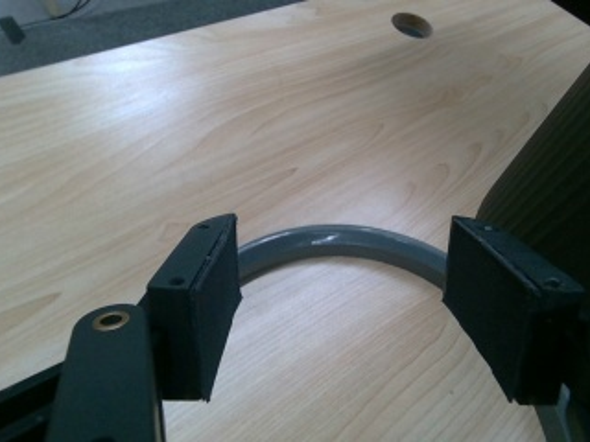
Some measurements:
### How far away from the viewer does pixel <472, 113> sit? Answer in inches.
14.9

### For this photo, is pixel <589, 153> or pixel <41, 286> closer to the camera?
pixel <589, 153>

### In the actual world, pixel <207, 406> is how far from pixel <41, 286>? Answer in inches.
4.7

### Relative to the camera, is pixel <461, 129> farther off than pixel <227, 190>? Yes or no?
yes

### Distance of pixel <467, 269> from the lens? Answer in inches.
3.5

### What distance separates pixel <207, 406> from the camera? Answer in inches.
8.4

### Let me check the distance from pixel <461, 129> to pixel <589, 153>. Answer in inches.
6.9

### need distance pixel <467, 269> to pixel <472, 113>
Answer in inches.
13.4

